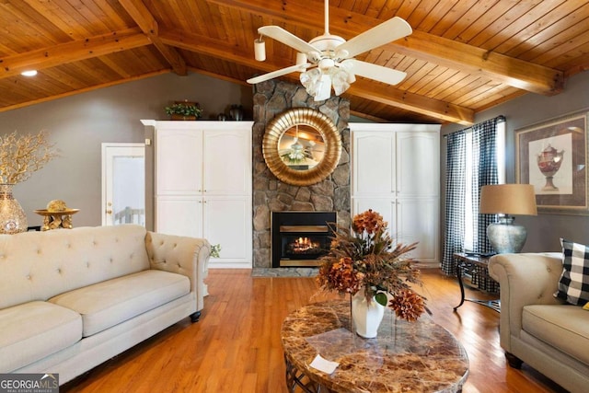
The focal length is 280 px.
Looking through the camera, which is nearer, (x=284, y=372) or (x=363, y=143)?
(x=284, y=372)

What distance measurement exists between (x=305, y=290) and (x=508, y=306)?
84.8 inches

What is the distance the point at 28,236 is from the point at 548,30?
434 cm

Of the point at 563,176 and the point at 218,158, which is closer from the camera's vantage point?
the point at 563,176

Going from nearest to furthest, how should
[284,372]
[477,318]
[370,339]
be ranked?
1. [370,339]
2. [284,372]
3. [477,318]

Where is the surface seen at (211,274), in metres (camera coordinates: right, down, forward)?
(-1.25, 1.17, 4.20)

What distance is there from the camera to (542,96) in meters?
2.88

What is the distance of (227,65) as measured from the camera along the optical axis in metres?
4.57

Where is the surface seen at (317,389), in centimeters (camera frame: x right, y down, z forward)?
(12, 97, 140)

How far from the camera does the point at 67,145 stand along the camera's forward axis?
5.02 meters

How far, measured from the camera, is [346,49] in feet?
5.41

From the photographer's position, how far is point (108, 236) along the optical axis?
8.44 feet

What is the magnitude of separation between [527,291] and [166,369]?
260 centimetres

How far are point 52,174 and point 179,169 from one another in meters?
2.60

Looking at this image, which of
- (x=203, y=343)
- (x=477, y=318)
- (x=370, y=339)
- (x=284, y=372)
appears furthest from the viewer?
(x=477, y=318)

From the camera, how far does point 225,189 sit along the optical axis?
14.5 feet

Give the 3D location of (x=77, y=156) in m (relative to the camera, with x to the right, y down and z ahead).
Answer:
(-3.91, -0.73, 5.05)

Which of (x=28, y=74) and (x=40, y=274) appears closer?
(x=40, y=274)

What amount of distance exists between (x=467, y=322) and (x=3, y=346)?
344 centimetres

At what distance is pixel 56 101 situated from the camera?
5.03m

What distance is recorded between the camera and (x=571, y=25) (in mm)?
2123

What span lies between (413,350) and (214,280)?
3.12 metres

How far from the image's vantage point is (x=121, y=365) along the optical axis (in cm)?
202
